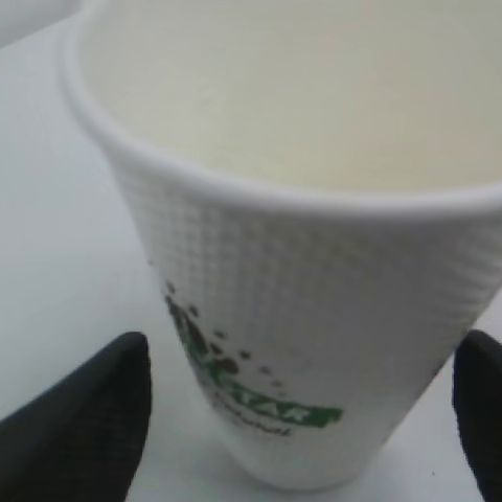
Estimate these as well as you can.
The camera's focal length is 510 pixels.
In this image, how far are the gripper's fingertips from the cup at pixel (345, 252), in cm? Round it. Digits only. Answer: 6
